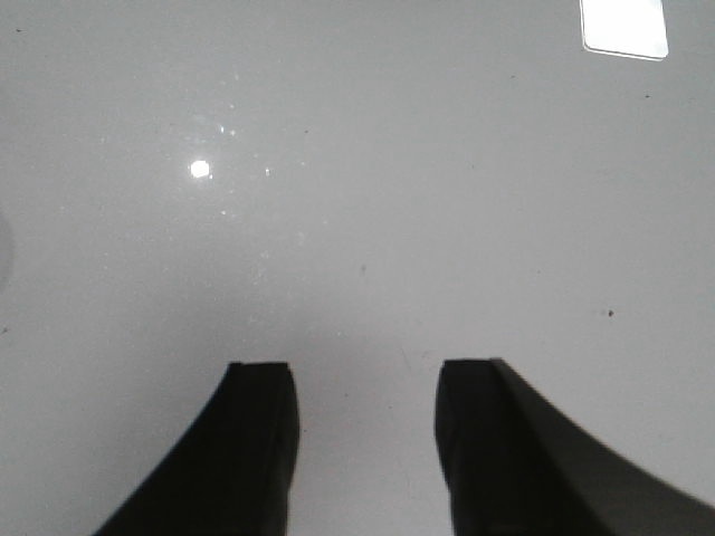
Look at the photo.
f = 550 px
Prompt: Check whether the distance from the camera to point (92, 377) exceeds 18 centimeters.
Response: yep

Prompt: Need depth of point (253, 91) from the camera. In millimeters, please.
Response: 379 millimeters, roughly.

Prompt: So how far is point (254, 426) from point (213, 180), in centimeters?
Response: I get 28.0 centimeters.

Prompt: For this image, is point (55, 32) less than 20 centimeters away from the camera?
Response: nope

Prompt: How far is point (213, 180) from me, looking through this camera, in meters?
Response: Close to 0.350 meters.

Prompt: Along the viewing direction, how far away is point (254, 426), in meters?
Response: Point (254, 426) sits about 0.090 meters away.

